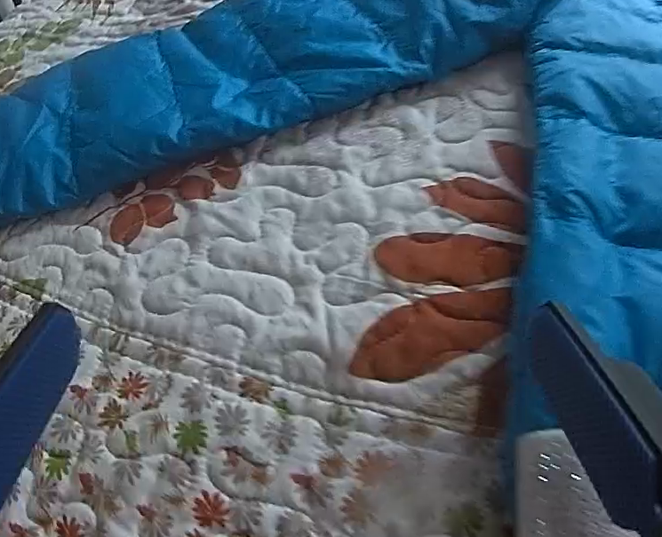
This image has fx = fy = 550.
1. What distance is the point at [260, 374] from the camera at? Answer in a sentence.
Its depth is about 20.8 centimeters.
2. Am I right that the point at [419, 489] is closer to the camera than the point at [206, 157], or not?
yep
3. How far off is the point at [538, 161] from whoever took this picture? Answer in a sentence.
I'd estimate 22.3 centimeters.
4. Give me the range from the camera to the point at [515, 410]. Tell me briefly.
About 16.8 centimeters.
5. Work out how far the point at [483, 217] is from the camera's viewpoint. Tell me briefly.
23.9 centimeters.
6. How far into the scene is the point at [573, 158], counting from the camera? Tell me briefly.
21.5 centimeters from the camera.
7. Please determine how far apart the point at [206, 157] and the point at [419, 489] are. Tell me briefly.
Around 19.5 centimeters, point to point.
